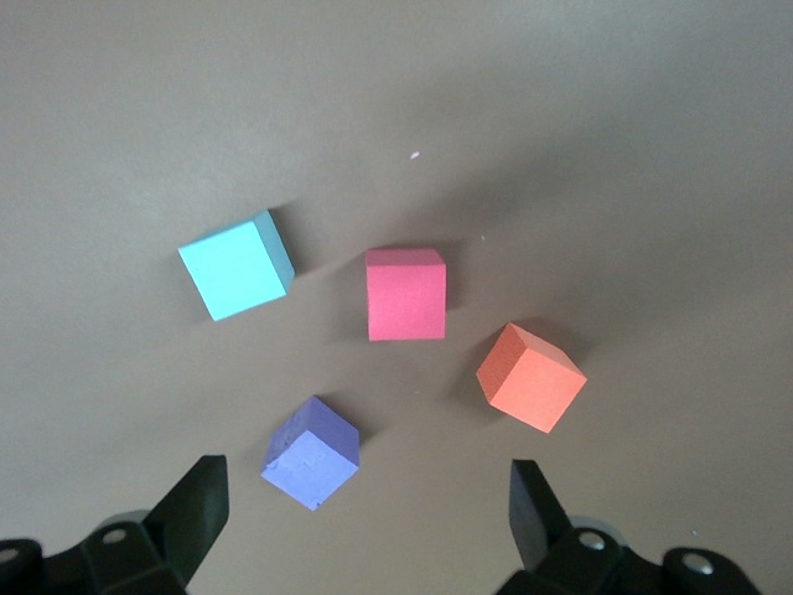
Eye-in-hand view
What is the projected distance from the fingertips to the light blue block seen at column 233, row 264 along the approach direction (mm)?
Something like 188mm.
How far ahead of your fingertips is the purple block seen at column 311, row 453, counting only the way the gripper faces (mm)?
Roughly 235mm ahead of the tips.
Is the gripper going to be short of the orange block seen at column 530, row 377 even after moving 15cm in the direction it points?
Yes.
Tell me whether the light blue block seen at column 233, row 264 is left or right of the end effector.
I'm going with left.
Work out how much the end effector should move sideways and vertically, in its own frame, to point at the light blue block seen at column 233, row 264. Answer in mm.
Move 110mm left and 74mm up.
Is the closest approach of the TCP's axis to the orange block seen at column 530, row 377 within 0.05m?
No.
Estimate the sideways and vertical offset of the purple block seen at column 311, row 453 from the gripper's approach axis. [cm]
Move 6.5cm left and 8.6cm down.
